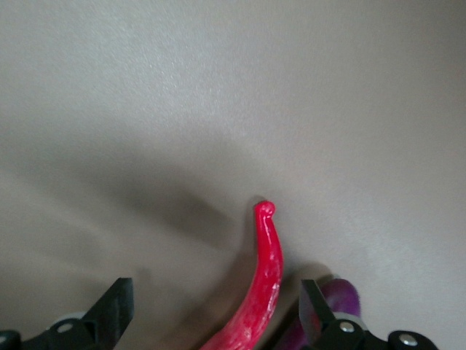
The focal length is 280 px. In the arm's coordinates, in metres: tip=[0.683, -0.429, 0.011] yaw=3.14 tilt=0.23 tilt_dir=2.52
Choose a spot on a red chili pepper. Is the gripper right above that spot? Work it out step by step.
Red chili pepper: at (245, 328)
Where the gripper would land: (214, 270)
Offset right in the image ~ 0.013 m
Offset up in the image ~ -0.024 m
Image right, in the arm's axes = (cos(yaw), sin(yaw)) = (cos(3.14), sin(3.14)) = (-1.000, 0.002)
Image up, in the arm's axes = (-sin(yaw), cos(yaw)) = (-0.002, -1.000)
Move = offset right * image right + offset up * image up = 0.013 * (-1.000, 0.002) + (-0.024) * (-0.002, -1.000) = (-0.013, 0.024) m
Goal = tip + move = (0.683, -0.429) + (-0.013, 0.024) = (0.670, -0.405) m
Distance to move = sqrt((-0.013)**2 + 0.024**2) = 0.027 m
Lined up (within 0.02 m)? 0.027 >= 0.02, so no
